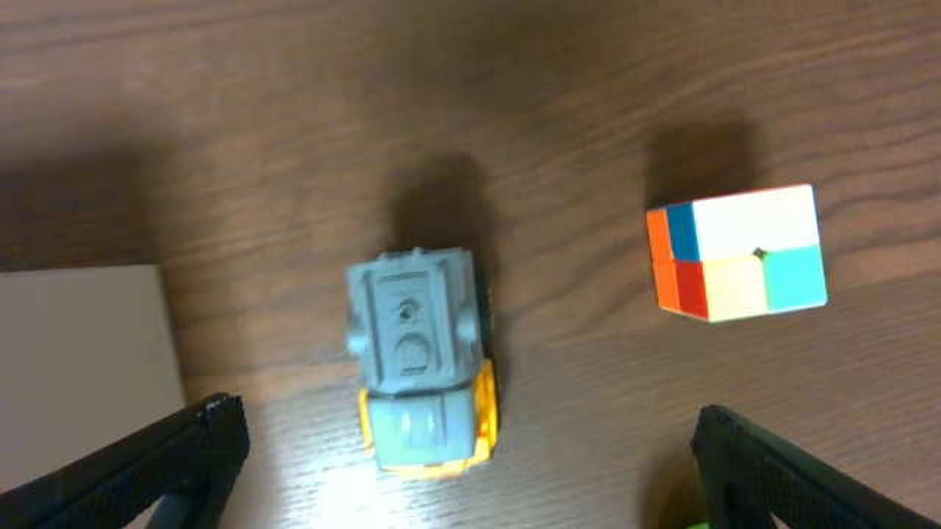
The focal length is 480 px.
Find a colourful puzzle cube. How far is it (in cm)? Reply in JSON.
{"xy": [737, 241], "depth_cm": 18.9}
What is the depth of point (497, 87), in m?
0.24
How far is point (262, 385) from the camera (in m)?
0.24
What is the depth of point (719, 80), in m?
0.24
